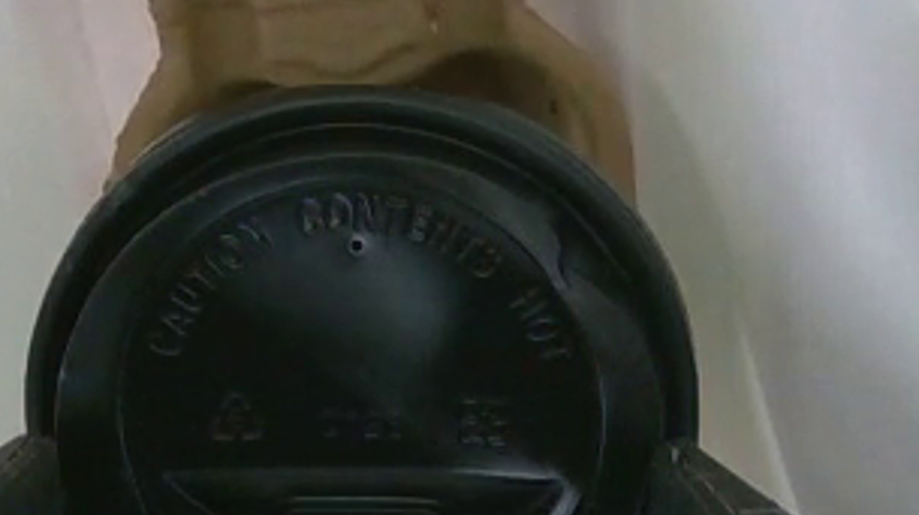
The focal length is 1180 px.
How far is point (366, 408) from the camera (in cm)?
14.4
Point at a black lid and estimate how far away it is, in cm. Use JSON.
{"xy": [363, 362], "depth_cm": 14.4}
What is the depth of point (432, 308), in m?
0.143
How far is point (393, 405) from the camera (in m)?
0.144
